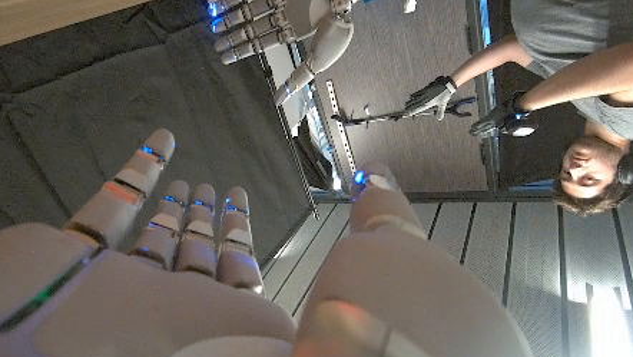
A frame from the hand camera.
* **camera depth of the surface at (428, 158):** 226 cm.
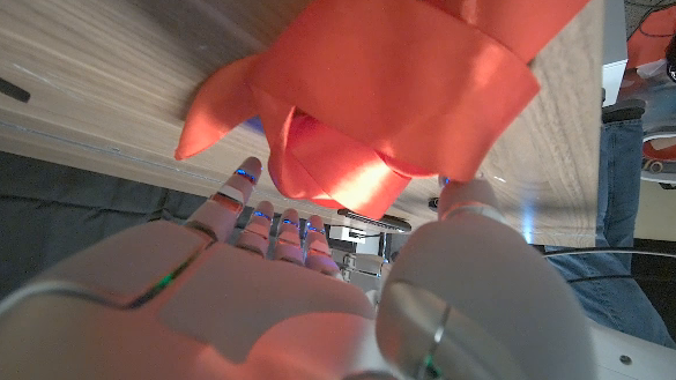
* **camera depth of the surface at (93, 210):** 59 cm.
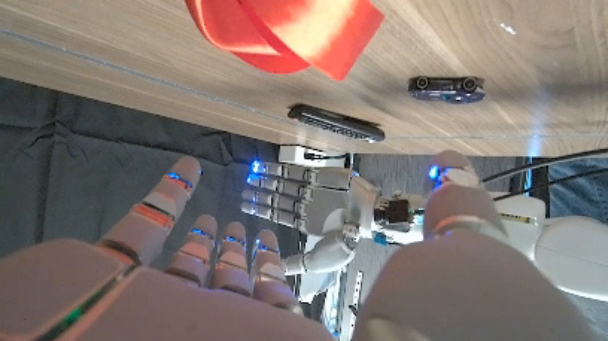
* **camera depth of the surface at (352, 121):** 55 cm.
